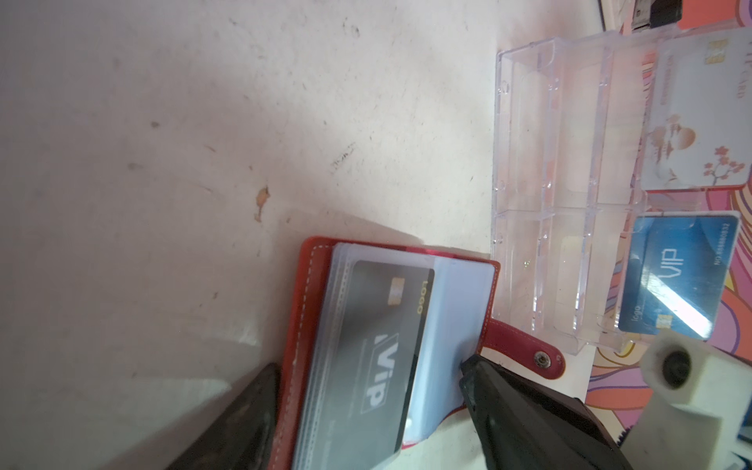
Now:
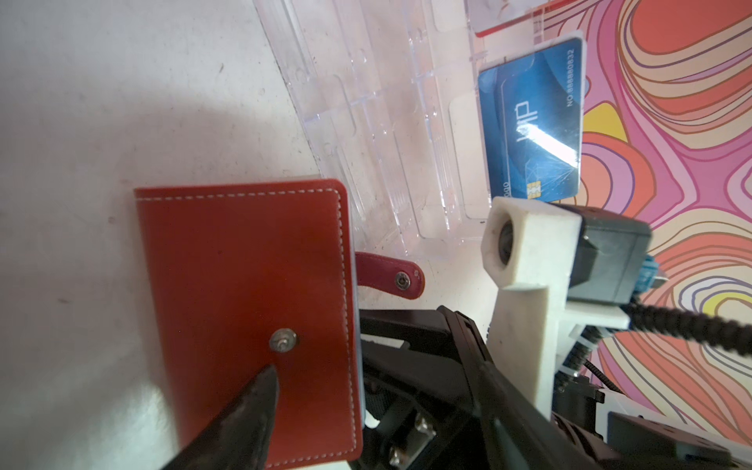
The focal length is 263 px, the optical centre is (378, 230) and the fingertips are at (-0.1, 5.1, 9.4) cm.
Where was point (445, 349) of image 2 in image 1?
[594, 434]
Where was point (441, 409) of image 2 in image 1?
out of view
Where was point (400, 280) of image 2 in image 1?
[539, 359]
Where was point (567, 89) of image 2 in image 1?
[716, 251]
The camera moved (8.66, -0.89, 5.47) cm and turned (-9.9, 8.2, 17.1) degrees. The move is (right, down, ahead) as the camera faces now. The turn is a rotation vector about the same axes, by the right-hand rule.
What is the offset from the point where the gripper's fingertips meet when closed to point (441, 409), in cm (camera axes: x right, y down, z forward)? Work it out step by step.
In image 1: out of view, so can't triangulate
Depth ≈ 10.2 cm
Right of the camera ≈ 2.4 cm
Down from the camera ≈ 6.5 cm
From the fingertips = (right, down, depth) - fingertips = (2.4, 6.5, 10.2) - (-0.1, 5.1, 9.4) = (2.5, 1.4, 0.8) cm
Is that point where the fingertips would close? maybe
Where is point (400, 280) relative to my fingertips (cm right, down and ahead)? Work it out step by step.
In image 1: (539, 359)
Lens distortion: small
Corrected for the turn = (539, 359) rotated by (9.9, -8.2, -17.1) degrees = (505, 260)
Disparity in x = 505 - 400 = 105 px
Pixels from centre = 505 - 378 = 127 px
Depth = (focal length · move right - pixels from centre · move ahead) / disparity = (263 · 8.66 - 127 · 5.47) / 105 = (2277.58 - 694.69) / 105 = 1582.89 / 105 = 15.1 cm
Right of the camera ≈ 1.2 cm
Down from the camera ≈ 2.6 cm
From the fingertips = (right, down, depth) - fingertips = (1.2, 2.6, 15.1) - (-0.1, 5.1, 9.4) = (1.3, -2.5, 5.7) cm
Is that point where the fingertips would close? no
